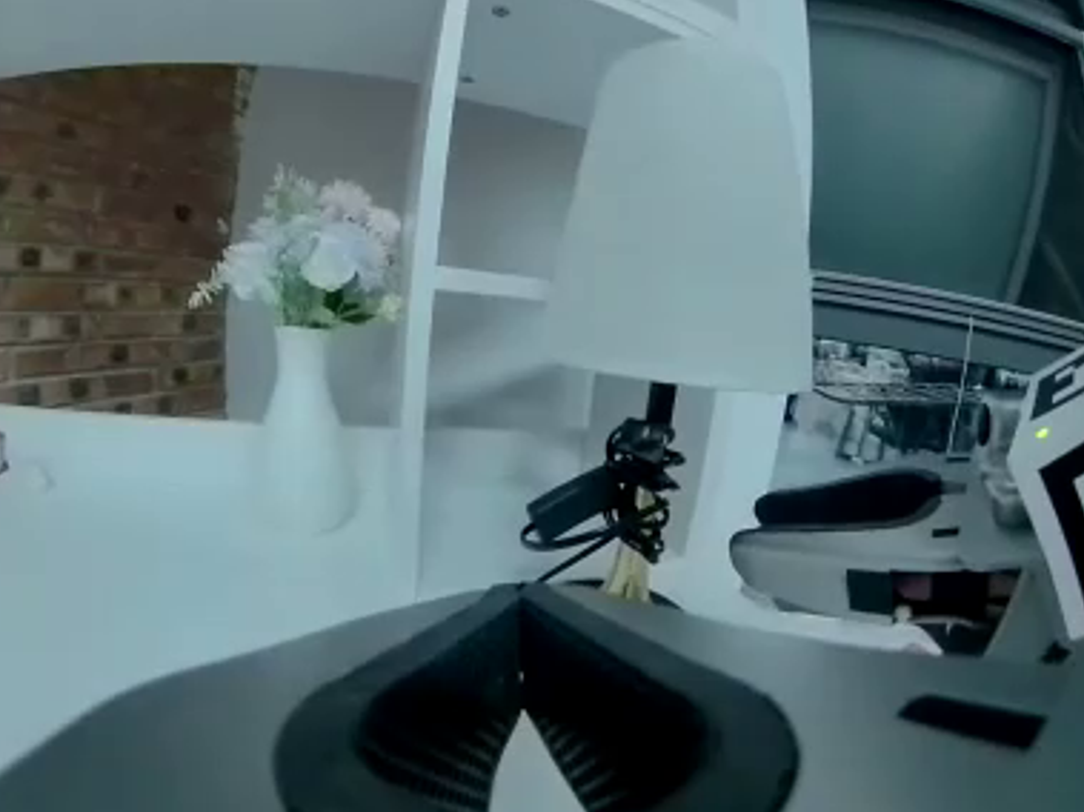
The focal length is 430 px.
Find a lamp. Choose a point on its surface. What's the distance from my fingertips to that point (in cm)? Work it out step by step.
Where the fingertips would meet: at (539, 560), depth ≈ 11.0 cm
Lamp: at (676, 227), depth ≈ 17.3 cm
Ahead = object depth − fingertip depth = 17.3 − 11.0 = 6.3 cm
Right of the fingertips ≈ 6.3 cm
Down from the fingertips ≈ -11.1 cm
Total distance = √(ahead² + right² + down²) = √(6.3² + 6.3² + (-11.1)²) = 14.2 cm
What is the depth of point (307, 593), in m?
0.299
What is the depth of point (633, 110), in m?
0.186
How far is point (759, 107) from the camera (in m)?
0.167
